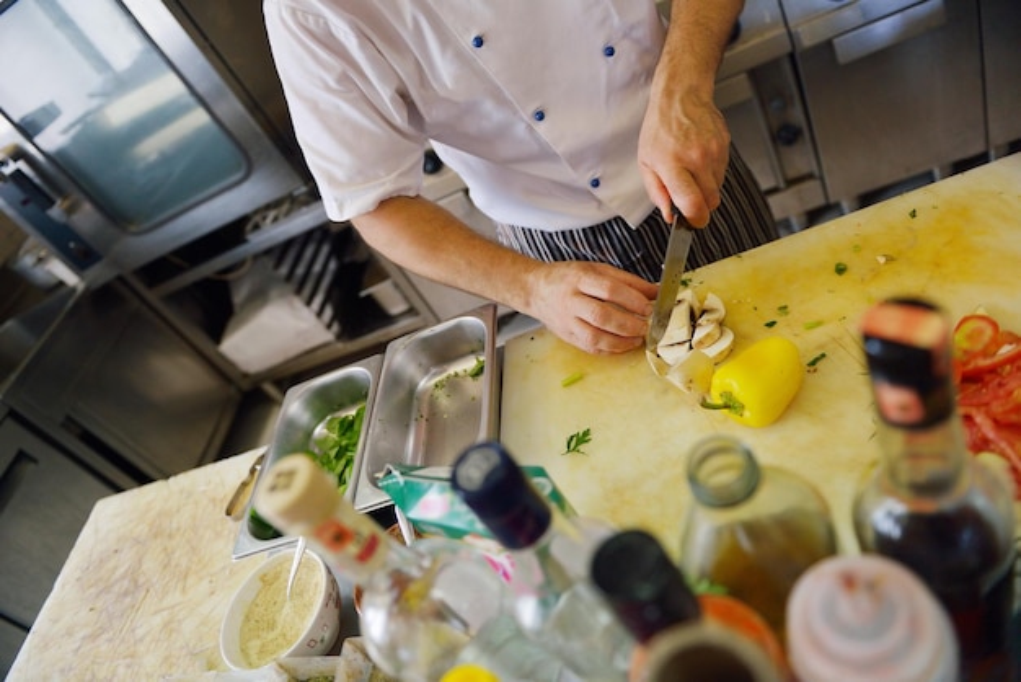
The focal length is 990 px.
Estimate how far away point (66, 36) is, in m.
1.725
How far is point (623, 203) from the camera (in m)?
1.252
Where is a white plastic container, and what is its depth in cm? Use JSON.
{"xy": [305, 617], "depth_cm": 102.1}
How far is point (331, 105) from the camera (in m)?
1.132
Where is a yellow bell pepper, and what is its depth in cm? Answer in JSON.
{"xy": [757, 382], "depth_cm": 92.3}
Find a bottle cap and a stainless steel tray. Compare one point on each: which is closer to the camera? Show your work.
Bottle cap: pixel (909, 361), depth: about 51.3 cm
Stainless steel tray: pixel (433, 398), depth: about 127.7 cm
Comparison: 51.3 < 127.7
Answer: bottle cap
